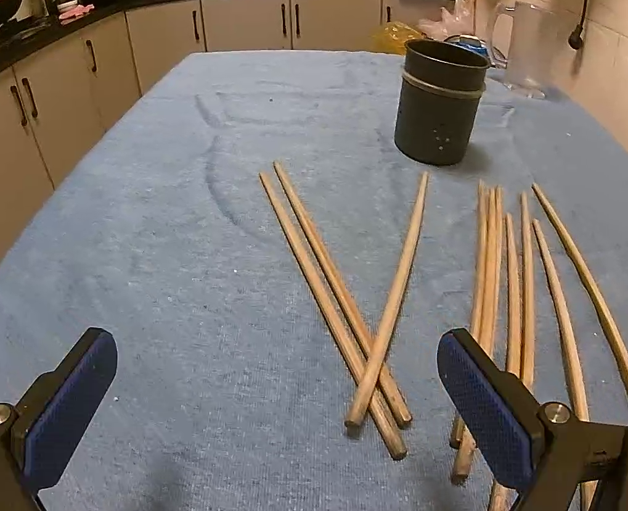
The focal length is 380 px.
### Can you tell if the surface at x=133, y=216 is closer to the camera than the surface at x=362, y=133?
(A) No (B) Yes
B

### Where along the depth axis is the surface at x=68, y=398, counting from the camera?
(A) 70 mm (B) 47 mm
A

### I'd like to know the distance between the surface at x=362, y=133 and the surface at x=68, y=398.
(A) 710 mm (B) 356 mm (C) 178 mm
B

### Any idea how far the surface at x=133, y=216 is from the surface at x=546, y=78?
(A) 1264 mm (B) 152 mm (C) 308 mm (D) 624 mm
D

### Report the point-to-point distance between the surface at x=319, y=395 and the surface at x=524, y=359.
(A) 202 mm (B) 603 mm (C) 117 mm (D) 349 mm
C

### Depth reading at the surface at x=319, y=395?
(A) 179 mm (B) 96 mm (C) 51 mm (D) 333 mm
A

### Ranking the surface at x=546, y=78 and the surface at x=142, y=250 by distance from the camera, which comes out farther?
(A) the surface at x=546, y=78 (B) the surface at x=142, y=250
A

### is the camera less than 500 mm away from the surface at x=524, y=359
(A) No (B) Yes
B

